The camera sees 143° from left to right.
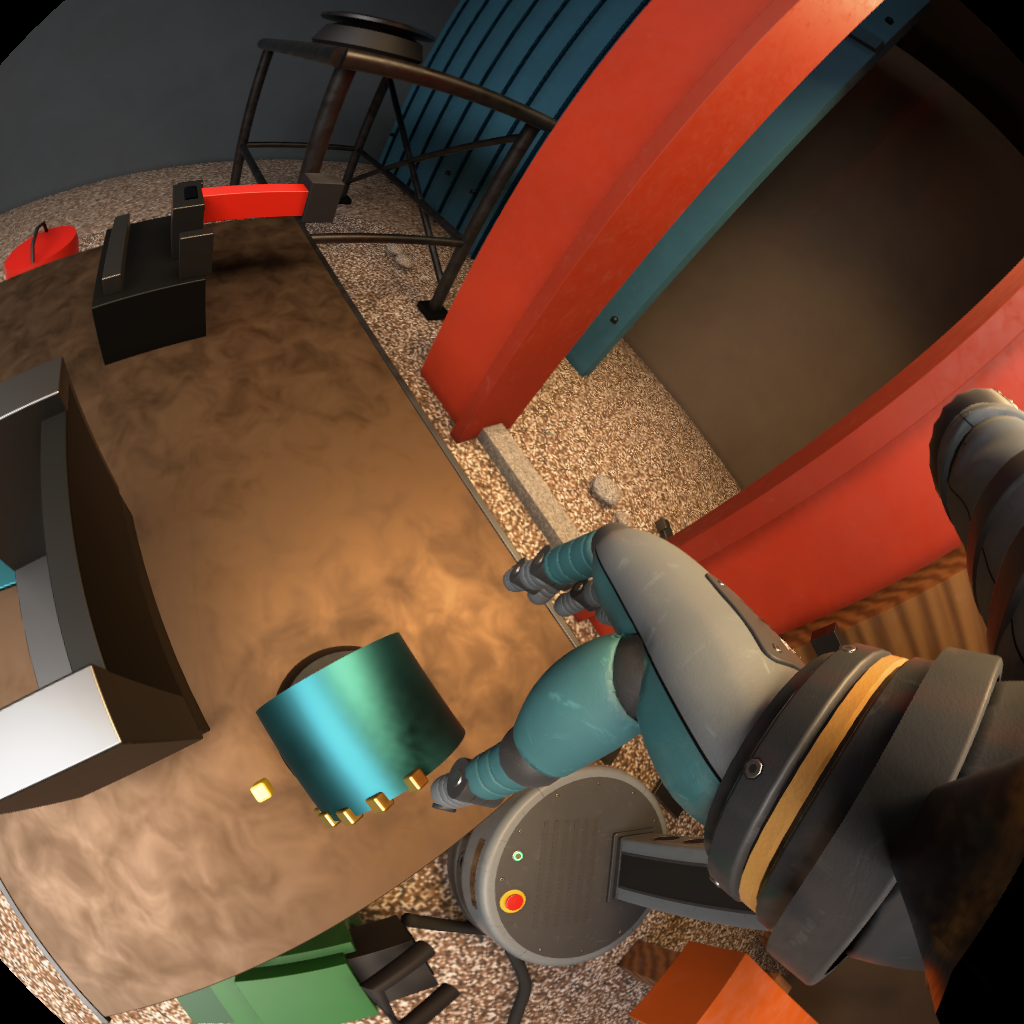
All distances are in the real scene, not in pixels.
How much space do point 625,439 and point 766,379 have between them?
2.952ft

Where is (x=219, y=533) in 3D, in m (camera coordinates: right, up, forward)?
(-0.333, -0.024, 0.384)

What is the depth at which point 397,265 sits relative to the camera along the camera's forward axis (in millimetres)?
1547

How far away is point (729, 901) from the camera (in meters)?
0.34

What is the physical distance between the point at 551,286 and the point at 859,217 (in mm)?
1773

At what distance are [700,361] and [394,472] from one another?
198.9cm

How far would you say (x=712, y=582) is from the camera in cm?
10.0

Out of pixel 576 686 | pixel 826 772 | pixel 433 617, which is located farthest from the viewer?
pixel 433 617

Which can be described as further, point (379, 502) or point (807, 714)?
point (379, 502)

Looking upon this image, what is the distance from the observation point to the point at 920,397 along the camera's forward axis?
0.38 metres

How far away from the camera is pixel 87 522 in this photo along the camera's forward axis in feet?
0.56

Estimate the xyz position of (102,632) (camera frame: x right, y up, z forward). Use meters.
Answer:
(-0.233, -0.069, 0.142)

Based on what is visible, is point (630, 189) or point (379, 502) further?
point (630, 189)

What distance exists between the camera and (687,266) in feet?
5.84

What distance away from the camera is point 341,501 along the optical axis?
19.00 inches

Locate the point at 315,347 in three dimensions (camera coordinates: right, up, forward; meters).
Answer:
(-0.320, 0.268, 0.578)

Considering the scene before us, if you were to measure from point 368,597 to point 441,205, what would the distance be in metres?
2.35

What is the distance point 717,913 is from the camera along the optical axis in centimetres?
34.3

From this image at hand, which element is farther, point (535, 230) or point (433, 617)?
point (535, 230)

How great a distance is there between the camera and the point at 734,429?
1953 millimetres

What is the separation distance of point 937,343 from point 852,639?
1.891 ft

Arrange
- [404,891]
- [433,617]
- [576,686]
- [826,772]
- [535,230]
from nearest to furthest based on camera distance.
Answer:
[826,772] < [576,686] < [433,617] < [404,891] < [535,230]

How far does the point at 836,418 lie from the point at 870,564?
1.47 metres
